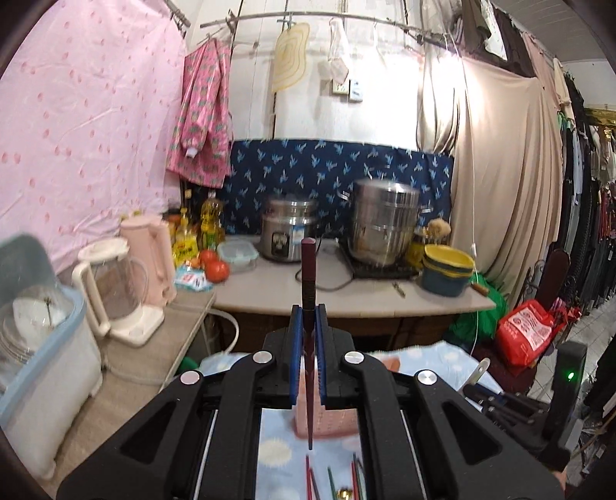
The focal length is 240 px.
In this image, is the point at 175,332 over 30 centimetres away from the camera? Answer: Yes.
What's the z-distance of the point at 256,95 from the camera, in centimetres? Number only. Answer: 106
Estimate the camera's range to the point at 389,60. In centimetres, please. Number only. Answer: 98
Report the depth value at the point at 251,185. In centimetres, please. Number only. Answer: 114
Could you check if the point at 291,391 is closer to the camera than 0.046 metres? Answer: No.
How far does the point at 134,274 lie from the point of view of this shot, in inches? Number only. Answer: 20
